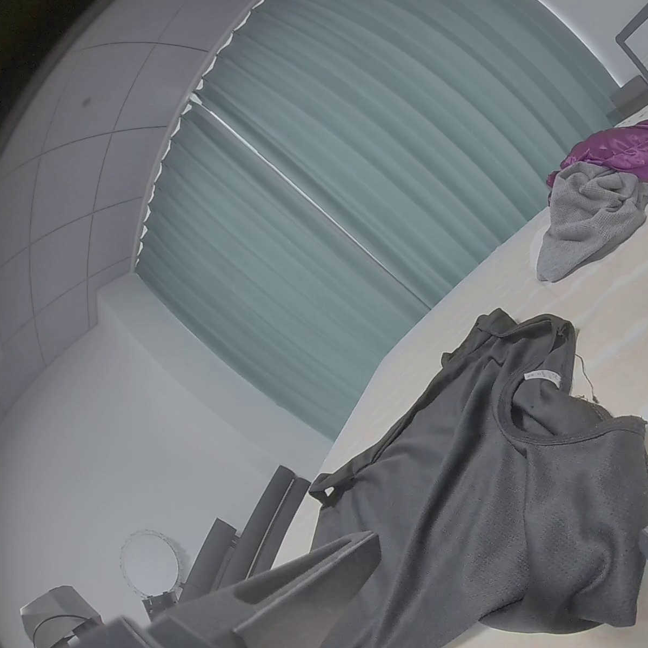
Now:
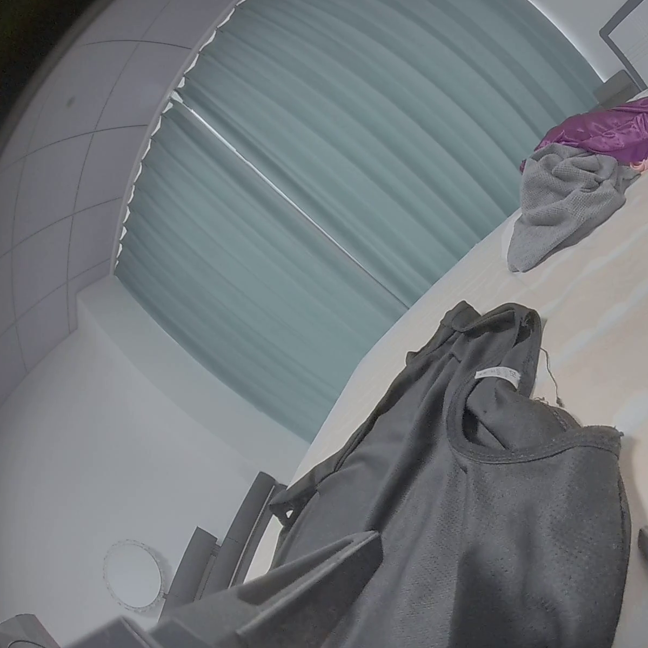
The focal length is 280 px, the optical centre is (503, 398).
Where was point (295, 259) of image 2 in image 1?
[319, 260]
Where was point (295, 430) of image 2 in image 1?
[316, 426]
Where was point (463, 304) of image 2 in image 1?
[499, 311]
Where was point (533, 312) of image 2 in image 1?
[568, 323]
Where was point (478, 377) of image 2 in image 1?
[525, 379]
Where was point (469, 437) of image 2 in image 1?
[519, 427]
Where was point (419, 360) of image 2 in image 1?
[457, 361]
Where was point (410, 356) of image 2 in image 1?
[445, 357]
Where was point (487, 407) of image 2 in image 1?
[534, 403]
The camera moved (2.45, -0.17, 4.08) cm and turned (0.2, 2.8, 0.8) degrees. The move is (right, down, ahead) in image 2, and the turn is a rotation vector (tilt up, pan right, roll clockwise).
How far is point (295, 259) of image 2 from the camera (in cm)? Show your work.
In image 1: (319, 260)
Lens distortion: too large to triangulate
Estimated depth ≈ 133.9 cm
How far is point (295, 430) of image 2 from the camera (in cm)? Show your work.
In image 1: (316, 426)
Lens distortion: too large to triangulate
Estimated depth ≈ 213.6 cm
